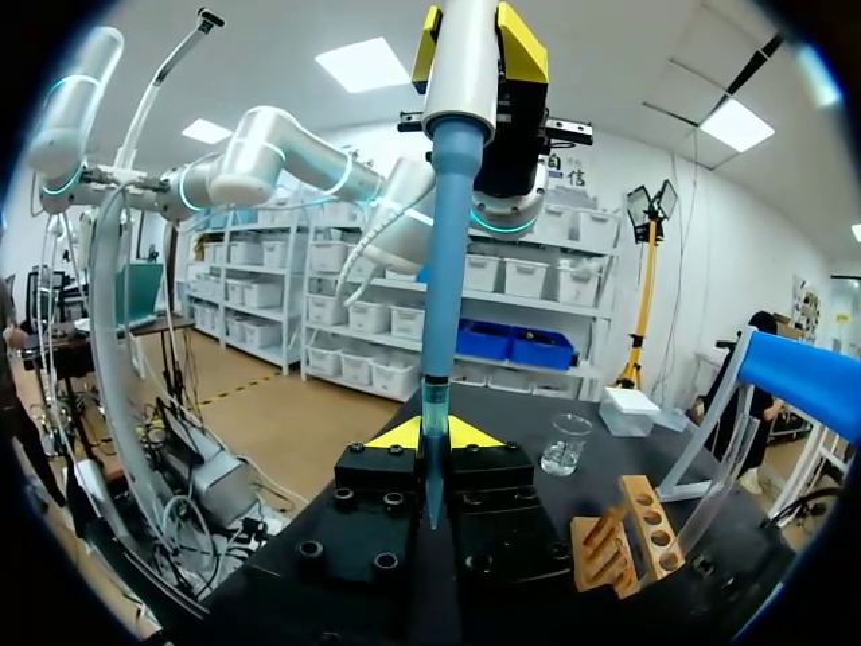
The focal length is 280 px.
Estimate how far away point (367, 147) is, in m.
2.513
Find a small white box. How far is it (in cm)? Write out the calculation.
Position in the image: (525, 275)
Endpoints: (506, 276), (544, 281)
Span in the image = sqrt((544 - 506)^2 + (281 - 276)^2) = 38 px
True span ≈ 24.9 cm
Depth = focal length * true span / span in the image = 280 * 24.9 / 38 = 183.5 cm
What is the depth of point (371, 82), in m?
1.734
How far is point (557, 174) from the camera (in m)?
2.082
